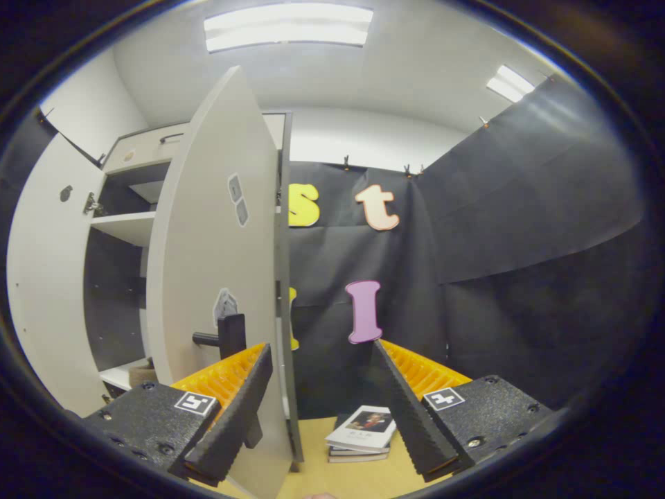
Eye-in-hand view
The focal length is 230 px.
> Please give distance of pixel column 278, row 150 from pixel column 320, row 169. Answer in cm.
~73.4 cm
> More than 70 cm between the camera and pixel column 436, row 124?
yes
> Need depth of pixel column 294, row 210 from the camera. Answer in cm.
~99.3 cm
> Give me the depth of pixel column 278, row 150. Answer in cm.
~41.8 cm
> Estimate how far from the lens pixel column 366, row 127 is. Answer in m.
~1.409 m
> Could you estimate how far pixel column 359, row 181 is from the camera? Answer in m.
~1.138 m
